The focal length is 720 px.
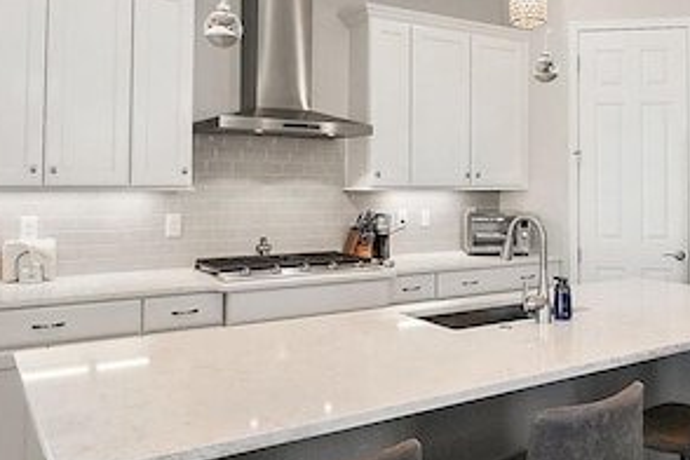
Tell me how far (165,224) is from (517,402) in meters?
2.52

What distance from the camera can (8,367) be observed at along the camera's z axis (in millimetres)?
3305

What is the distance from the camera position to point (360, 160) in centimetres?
458

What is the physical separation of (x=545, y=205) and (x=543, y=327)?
2.70 m

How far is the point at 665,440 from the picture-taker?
6.99ft

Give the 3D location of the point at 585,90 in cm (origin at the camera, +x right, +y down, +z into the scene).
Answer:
(165, -95, 471)

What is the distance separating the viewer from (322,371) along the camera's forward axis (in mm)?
1914

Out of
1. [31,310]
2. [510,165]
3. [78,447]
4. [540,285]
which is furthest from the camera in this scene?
[510,165]

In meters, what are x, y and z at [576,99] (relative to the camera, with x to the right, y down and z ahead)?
(1.59, -0.89, 4.74)

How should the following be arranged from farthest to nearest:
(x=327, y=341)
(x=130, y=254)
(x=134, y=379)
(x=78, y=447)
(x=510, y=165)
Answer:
(x=510, y=165)
(x=130, y=254)
(x=327, y=341)
(x=134, y=379)
(x=78, y=447)

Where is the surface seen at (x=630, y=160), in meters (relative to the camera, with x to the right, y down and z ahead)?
(1.91, -0.46, 4.61)

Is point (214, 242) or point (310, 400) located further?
point (214, 242)

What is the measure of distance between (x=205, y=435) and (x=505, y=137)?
12.7 ft

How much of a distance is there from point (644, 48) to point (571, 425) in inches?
143

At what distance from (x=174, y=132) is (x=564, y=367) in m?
2.60

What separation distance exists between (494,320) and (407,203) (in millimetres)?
2239

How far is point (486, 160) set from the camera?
16.0ft

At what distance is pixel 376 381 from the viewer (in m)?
1.81

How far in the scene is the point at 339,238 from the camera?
15.5 ft

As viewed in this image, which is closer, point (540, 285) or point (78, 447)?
point (78, 447)

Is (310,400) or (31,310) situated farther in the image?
(31,310)

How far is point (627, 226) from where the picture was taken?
4653 mm

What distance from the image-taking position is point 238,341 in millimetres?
2288
